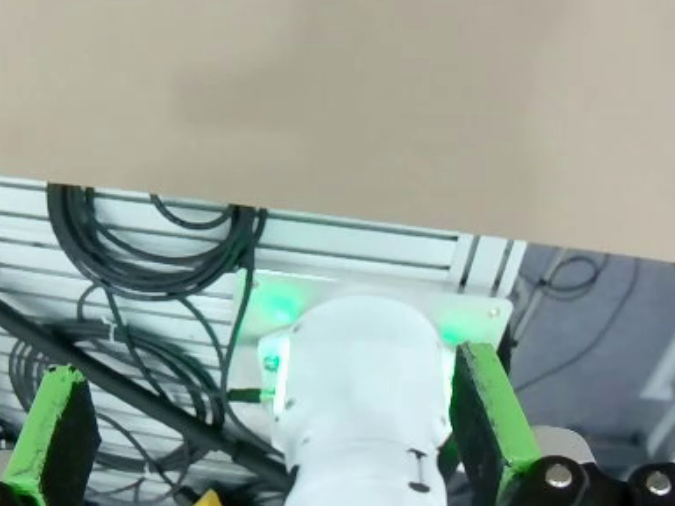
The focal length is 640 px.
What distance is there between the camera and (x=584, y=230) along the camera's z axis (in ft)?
1.132

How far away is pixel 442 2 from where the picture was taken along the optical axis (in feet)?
0.910

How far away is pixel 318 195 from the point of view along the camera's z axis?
0.334 metres

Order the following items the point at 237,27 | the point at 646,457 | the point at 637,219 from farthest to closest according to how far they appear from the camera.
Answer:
1. the point at 646,457
2. the point at 637,219
3. the point at 237,27

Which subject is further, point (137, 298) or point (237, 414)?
point (237, 414)

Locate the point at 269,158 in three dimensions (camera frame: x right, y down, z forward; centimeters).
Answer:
(-3.5, -4.9, 32.3)

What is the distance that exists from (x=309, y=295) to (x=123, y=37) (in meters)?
0.303

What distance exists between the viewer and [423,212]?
0.340 meters

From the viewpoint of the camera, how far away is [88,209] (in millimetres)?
499

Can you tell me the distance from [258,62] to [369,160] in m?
0.075

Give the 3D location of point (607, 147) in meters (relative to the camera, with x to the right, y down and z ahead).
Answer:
(0.145, -0.054, 0.317)

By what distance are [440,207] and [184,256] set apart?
267 mm

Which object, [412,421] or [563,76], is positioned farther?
[412,421]

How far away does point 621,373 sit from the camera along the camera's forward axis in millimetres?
1642

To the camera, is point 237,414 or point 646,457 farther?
point 646,457

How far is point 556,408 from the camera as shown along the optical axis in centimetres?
170.9

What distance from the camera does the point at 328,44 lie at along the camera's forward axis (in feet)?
0.948

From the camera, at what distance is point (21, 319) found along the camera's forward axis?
21.51 inches

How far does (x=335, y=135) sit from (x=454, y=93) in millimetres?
63

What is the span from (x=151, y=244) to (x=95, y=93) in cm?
23.4

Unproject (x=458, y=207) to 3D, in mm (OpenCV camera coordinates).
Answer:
(65, -24, 338)

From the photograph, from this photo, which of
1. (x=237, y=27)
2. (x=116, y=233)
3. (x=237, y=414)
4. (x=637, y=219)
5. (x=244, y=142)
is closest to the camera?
(x=237, y=27)

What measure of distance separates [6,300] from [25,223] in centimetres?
10.1
